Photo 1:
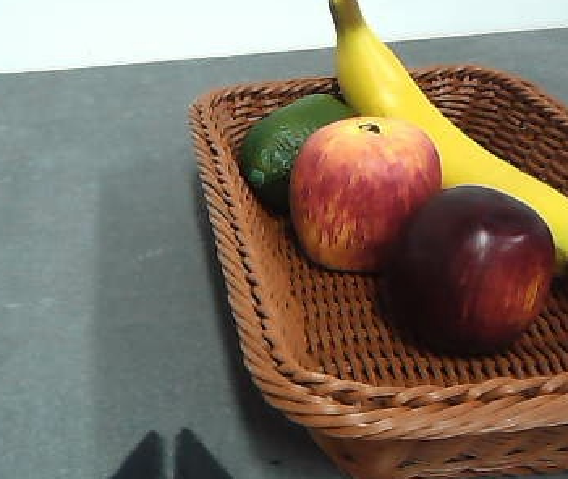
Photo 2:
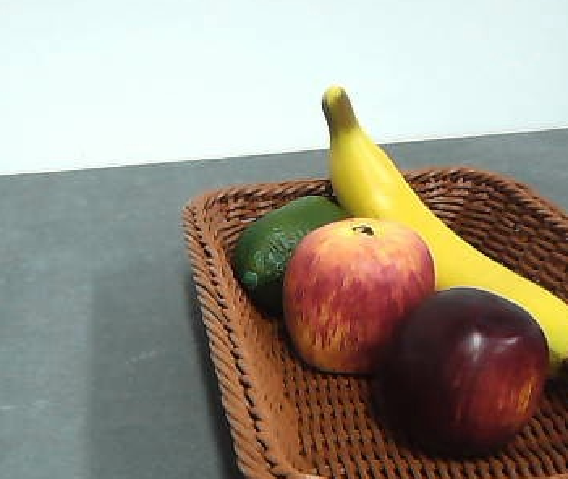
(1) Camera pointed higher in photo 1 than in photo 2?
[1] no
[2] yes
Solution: [1] no
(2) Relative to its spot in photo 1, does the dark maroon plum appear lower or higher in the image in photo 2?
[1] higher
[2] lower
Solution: [2] lower
